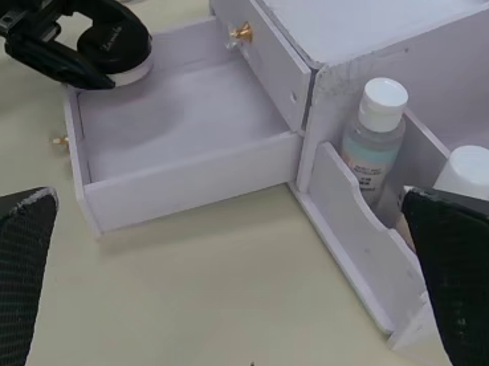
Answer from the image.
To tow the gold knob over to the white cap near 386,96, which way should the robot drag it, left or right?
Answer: right
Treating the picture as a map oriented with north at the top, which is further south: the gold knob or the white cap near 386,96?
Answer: the white cap
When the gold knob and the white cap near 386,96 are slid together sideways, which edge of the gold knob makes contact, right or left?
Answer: right
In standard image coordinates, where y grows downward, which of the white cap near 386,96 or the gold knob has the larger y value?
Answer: the white cap
